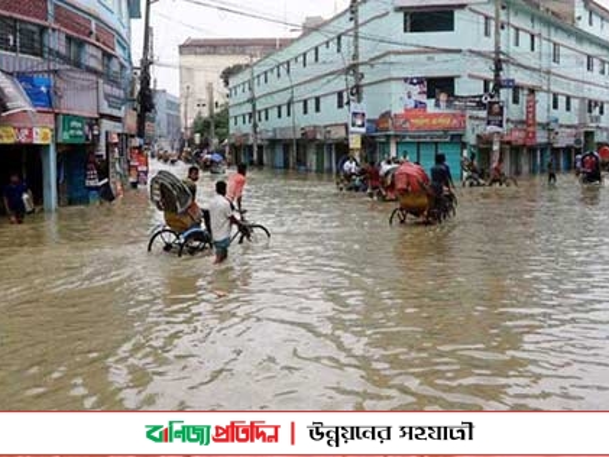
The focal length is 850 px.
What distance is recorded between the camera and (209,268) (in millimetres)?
12434

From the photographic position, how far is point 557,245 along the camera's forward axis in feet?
48.9

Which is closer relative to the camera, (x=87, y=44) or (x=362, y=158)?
(x=87, y=44)

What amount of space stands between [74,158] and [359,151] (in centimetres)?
1951

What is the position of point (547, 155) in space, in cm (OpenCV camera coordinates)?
(1572, -473, 5542)

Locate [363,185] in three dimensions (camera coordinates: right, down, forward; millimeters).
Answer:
(2221, -1599, 31989)

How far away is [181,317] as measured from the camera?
29.5 feet

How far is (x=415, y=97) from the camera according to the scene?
141 ft

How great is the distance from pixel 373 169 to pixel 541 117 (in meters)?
26.5

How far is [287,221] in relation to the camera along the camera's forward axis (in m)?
20.2

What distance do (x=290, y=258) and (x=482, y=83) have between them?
32540mm

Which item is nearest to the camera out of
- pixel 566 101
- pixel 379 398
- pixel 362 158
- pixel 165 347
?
pixel 379 398

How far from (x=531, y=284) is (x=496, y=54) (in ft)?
92.8

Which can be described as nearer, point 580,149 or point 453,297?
point 453,297

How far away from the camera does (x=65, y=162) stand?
2819 centimetres

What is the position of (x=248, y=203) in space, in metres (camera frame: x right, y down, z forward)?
(-1.84, -0.83, 27.80)

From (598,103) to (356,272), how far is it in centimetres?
5414

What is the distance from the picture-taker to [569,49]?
178 ft

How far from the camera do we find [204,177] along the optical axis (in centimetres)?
4958

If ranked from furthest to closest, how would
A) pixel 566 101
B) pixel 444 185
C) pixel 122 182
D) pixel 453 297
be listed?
pixel 566 101, pixel 122 182, pixel 444 185, pixel 453 297

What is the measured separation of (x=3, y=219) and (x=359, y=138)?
21.9 meters

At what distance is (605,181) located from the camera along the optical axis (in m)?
38.9

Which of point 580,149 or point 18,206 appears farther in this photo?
point 580,149
